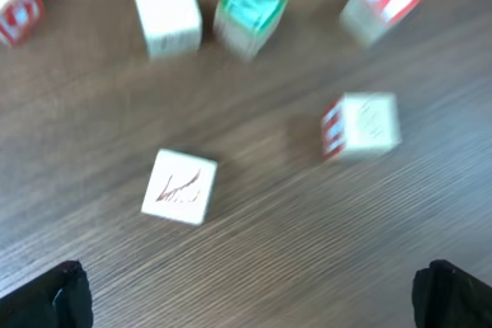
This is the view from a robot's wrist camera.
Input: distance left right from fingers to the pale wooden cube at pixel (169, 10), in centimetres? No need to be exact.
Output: left 5
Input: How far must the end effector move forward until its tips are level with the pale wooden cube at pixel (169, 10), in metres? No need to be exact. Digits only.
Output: 0.16
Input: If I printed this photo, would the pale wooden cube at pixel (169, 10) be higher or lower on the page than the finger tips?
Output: higher
